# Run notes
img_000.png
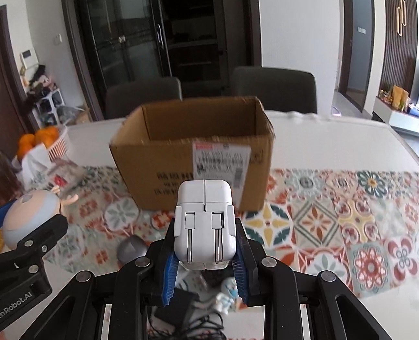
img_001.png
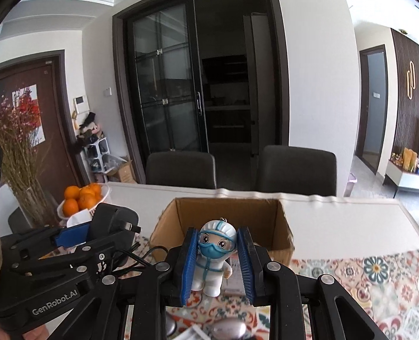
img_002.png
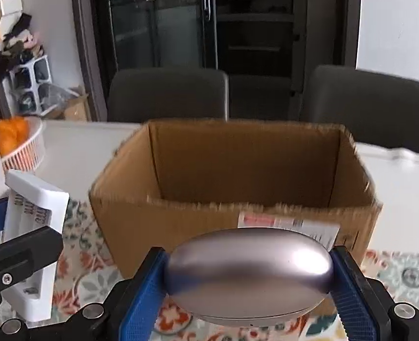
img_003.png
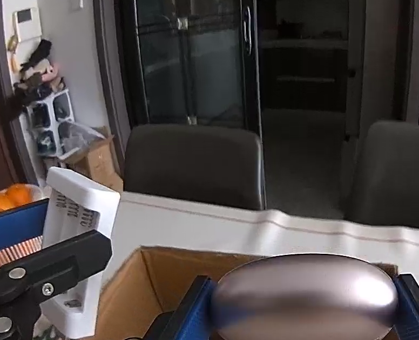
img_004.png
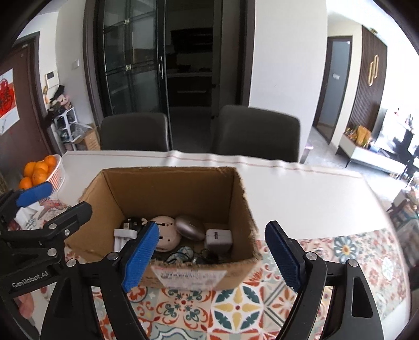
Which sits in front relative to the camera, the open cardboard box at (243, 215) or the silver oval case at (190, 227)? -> the open cardboard box
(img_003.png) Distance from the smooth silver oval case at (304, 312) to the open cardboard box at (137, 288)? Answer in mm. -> roughly 239 millimetres
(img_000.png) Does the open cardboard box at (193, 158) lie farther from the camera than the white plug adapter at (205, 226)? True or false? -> true
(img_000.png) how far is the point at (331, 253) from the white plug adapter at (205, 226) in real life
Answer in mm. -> 284 millimetres or so.
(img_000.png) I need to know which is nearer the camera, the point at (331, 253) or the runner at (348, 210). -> The point at (331, 253), it seems.
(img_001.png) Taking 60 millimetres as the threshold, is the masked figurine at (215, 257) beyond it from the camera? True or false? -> true
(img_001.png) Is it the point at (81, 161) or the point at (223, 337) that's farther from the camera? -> It would be the point at (81, 161).
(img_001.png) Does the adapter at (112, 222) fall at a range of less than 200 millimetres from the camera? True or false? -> true
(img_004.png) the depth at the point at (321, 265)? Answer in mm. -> Maybe 61 millimetres.
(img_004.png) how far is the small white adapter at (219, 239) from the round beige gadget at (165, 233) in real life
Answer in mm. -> About 99 millimetres, straight-line.
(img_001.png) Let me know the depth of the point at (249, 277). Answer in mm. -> 73 millimetres.
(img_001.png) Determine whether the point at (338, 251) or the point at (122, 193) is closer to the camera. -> The point at (338, 251) is the nearer one.
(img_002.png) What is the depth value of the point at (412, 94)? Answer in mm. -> Maybe 634 millimetres.
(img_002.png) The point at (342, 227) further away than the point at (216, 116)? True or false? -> false
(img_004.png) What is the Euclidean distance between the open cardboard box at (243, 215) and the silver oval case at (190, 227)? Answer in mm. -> Around 119 millimetres, point to point.
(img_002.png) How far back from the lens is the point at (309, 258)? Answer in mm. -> Around 94 millimetres.
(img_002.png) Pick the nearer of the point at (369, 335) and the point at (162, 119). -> The point at (369, 335) is closest.
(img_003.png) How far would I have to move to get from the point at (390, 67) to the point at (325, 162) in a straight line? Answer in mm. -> Best guess: 1125 millimetres.
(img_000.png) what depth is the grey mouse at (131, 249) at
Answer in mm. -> Around 275 millimetres.
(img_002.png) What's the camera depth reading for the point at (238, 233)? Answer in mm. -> The point at (238, 233) sits about 106 millimetres away.
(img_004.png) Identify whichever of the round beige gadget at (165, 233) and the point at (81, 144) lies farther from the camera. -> The point at (81, 144) is the farther one.
